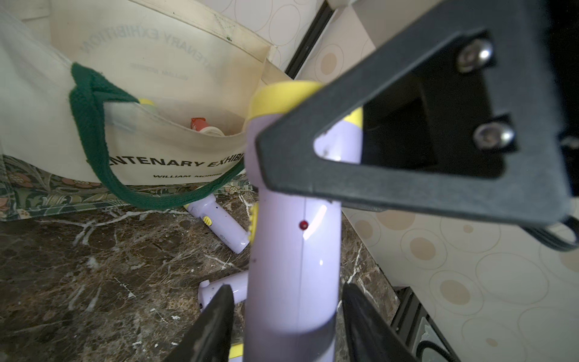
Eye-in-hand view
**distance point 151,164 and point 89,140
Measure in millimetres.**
~57 mm

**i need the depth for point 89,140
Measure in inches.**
~5.6 in

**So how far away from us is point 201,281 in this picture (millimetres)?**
~298 mm

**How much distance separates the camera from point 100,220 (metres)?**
~0.273 m

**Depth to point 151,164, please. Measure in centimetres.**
~19.8 cm

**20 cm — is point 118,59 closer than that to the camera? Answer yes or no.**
no

